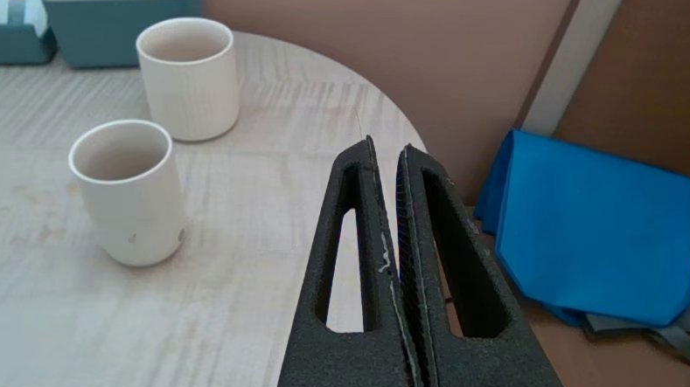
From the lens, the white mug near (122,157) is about 44.7 centimeters away.
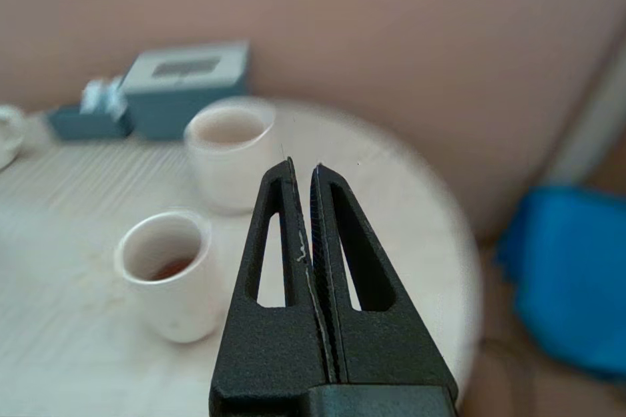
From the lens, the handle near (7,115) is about 59.3 centimeters away.
